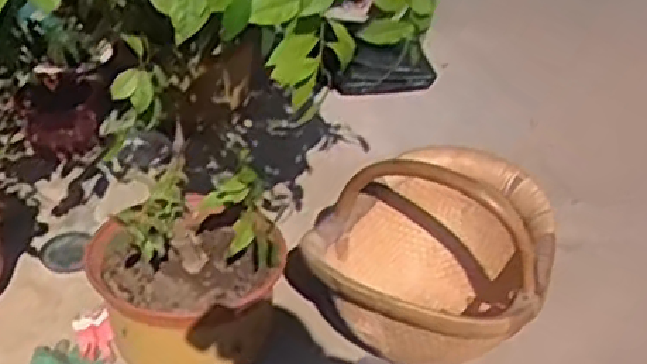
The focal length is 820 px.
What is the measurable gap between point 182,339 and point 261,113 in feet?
3.635

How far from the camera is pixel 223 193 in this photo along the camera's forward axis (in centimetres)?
143.6

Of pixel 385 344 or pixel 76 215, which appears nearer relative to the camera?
pixel 385 344

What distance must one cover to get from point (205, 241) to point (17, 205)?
68.1 cm

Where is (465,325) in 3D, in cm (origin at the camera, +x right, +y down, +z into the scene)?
(25.1, 25.2, 142.9)

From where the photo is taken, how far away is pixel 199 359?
4.990ft

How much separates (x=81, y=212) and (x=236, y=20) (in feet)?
4.481

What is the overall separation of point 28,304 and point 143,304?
1.555 feet

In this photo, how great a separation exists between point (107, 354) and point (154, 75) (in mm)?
738

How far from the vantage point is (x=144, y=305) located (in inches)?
59.34

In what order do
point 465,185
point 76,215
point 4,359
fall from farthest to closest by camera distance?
point 76,215 → point 4,359 → point 465,185

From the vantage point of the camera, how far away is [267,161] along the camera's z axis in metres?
2.443

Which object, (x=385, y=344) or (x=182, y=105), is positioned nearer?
(x=385, y=344)

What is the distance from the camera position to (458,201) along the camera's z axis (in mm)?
1834

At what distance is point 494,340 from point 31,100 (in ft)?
4.761

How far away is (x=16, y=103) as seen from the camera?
2289 millimetres

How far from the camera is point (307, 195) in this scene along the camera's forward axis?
2432 mm

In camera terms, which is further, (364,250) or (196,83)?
(196,83)

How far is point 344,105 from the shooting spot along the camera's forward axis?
260.0 centimetres

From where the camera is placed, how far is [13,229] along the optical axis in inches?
81.72

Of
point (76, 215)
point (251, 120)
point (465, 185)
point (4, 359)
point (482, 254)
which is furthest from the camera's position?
point (251, 120)

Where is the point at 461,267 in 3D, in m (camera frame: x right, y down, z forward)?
(0.325, 0.200, 1.908)

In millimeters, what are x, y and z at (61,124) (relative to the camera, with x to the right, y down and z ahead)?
(-732, -159, 2302)
